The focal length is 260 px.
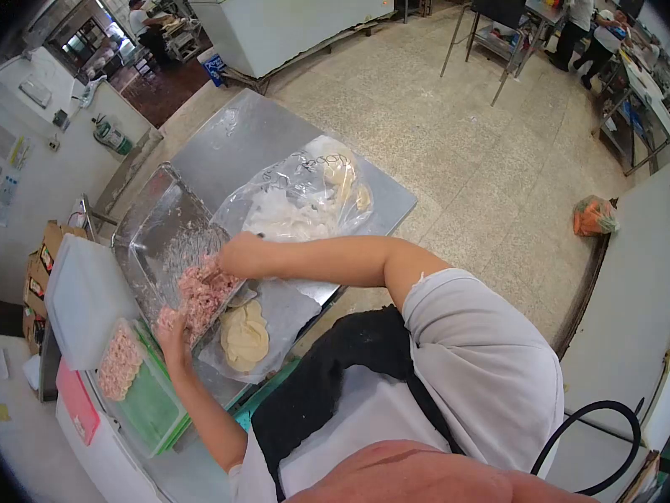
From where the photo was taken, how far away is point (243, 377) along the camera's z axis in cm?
51.9

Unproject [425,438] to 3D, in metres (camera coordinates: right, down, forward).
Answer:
(0.063, 0.133, 0.138)

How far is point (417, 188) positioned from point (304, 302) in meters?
1.169

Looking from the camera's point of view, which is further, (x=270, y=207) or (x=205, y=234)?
(x=205, y=234)

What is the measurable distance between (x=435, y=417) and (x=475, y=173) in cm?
166.7

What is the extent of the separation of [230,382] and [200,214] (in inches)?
17.40

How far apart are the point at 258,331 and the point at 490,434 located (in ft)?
1.633

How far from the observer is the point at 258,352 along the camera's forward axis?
1.690 feet

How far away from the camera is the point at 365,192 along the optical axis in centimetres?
56.5

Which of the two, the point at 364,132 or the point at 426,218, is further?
the point at 364,132

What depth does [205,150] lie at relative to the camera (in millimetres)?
698

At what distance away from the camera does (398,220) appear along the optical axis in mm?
577

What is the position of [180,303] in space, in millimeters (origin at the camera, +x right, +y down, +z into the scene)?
(-405, 134, 579)

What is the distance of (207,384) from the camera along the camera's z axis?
528 mm

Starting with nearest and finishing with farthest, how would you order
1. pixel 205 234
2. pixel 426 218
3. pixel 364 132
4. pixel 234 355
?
pixel 234 355
pixel 205 234
pixel 426 218
pixel 364 132

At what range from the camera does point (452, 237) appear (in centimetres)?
137.5

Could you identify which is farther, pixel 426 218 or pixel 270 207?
pixel 426 218

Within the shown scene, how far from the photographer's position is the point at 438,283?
0.252 meters

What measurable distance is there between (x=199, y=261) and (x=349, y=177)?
42.5 cm

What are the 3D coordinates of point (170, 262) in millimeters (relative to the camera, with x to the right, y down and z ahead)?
(-456, 29, 608)

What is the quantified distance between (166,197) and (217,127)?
0.917ft

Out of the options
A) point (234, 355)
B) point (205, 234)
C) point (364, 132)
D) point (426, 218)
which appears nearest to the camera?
point (234, 355)

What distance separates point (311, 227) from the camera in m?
0.525
